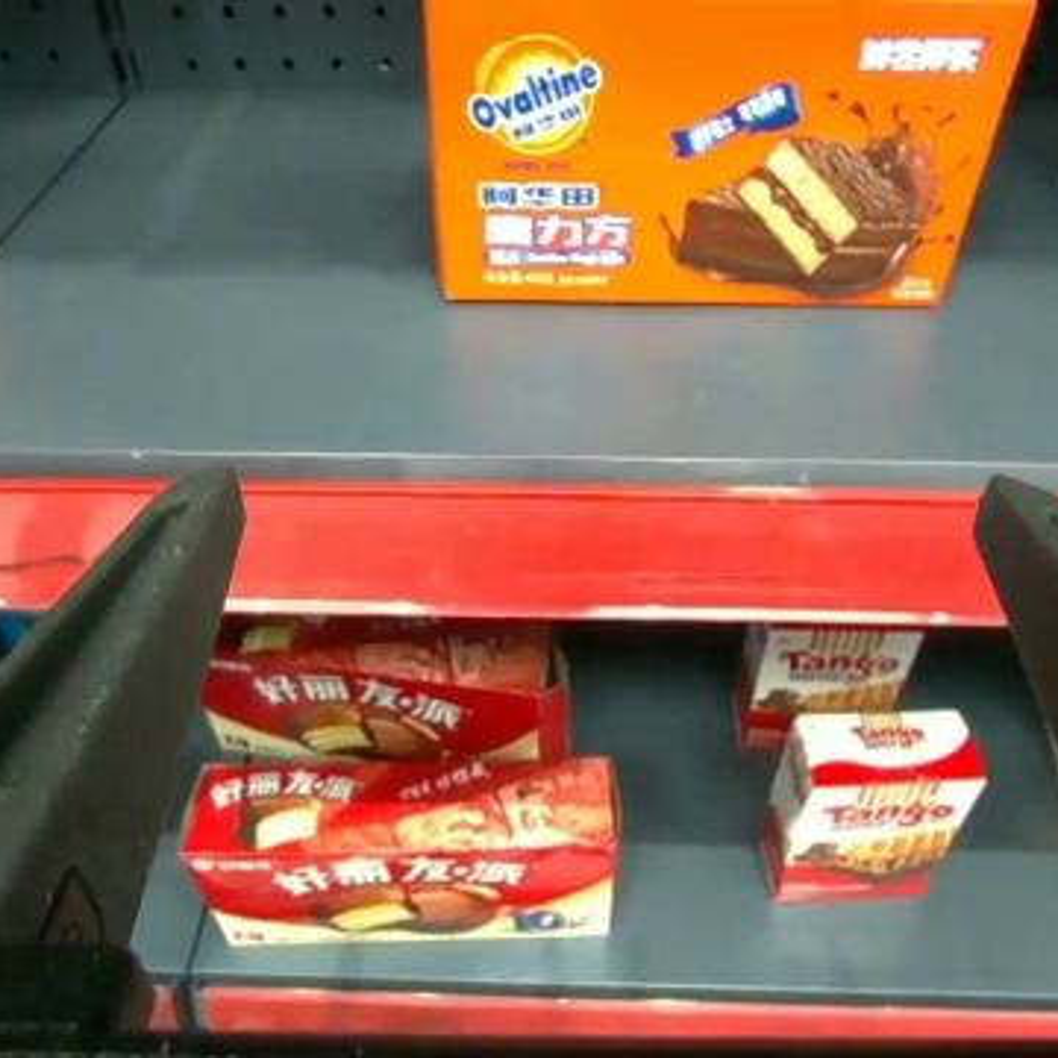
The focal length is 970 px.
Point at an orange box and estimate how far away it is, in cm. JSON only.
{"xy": [706, 151], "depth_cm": 30.4}
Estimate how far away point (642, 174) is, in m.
0.31
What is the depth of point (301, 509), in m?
0.28
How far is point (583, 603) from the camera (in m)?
0.29
